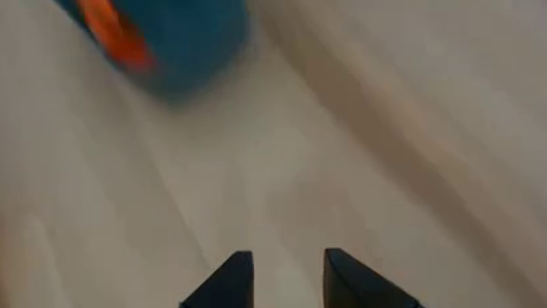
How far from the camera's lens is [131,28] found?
29.9cm

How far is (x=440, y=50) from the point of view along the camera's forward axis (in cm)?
27.6

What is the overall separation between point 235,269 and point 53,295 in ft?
0.76

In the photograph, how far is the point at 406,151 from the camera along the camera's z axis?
0.26 m

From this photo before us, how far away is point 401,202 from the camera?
0.24 metres

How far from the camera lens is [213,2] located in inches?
10.07

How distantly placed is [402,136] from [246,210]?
0.327ft

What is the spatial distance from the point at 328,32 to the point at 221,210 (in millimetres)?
135

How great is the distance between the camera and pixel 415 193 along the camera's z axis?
0.806ft

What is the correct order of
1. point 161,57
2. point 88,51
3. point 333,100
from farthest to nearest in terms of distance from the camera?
point 88,51, point 333,100, point 161,57

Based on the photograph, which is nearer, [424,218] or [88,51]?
[424,218]

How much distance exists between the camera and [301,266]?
9.52 inches

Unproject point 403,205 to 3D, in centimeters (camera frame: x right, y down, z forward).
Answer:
(7.0, 2.8, 24.4)

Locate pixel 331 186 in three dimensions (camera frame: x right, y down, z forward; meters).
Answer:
(0.033, 0.019, 0.257)

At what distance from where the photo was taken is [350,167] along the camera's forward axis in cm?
25.9

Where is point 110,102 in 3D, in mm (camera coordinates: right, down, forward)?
(-118, -37, 312)

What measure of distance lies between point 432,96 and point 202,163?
0.14 metres

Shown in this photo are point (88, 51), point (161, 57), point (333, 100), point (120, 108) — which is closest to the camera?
point (161, 57)

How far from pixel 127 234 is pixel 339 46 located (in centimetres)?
18.1

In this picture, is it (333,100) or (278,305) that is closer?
(278,305)

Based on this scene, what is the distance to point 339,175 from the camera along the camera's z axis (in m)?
0.26

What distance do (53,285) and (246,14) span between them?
218 millimetres

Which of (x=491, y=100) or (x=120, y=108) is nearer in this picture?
(x=491, y=100)
